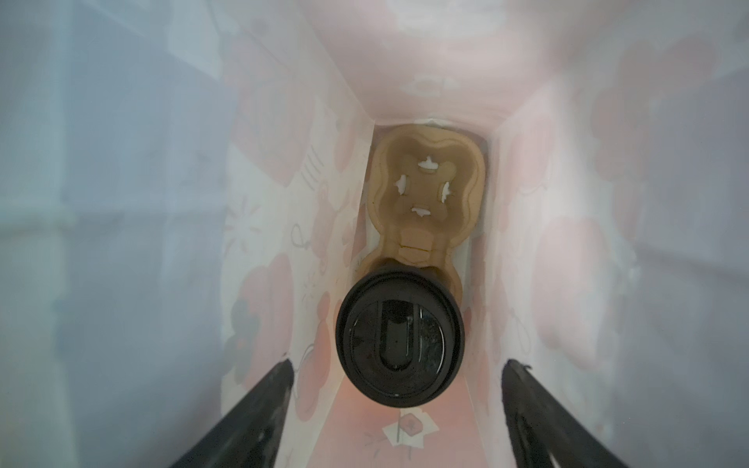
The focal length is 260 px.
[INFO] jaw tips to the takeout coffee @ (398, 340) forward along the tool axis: 5.5 centimetres.
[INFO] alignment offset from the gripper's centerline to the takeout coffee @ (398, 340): 0.4 centimetres right, 4.6 centimetres down.
